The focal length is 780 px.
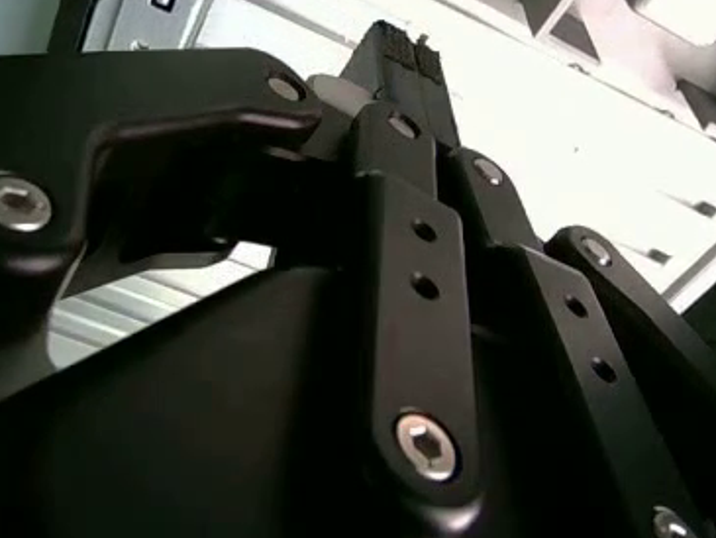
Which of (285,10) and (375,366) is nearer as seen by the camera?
(375,366)

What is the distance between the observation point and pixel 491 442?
0.088 metres

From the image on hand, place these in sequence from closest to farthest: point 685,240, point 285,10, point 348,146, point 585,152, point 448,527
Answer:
point 448,527 < point 348,146 < point 285,10 < point 585,152 < point 685,240

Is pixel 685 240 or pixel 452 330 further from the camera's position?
pixel 685 240

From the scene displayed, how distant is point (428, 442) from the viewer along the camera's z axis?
0.072 m

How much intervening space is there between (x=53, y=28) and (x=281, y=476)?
0.160 meters

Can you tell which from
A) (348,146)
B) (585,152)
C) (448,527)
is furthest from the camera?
(585,152)

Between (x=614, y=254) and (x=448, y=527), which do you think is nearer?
(x=448, y=527)

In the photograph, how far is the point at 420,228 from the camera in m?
0.103

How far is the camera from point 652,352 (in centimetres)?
11.6

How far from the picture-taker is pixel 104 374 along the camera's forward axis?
0.069 m

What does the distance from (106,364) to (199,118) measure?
0.041 meters

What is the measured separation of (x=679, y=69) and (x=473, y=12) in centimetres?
10.5

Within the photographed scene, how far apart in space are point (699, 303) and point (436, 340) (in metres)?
1.684

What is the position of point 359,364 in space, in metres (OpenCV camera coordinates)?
(0.000, 0.009, 0.076)

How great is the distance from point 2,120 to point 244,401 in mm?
40

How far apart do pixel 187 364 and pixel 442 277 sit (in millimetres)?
34

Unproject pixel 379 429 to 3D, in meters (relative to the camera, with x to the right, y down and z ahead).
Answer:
(0.002, 0.014, 0.069)

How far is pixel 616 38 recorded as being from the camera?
363mm

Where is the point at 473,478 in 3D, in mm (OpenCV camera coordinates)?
(10, 19, 71)

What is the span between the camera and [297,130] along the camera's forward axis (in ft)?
0.374

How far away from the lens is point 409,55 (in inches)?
6.36

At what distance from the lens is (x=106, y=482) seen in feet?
0.202
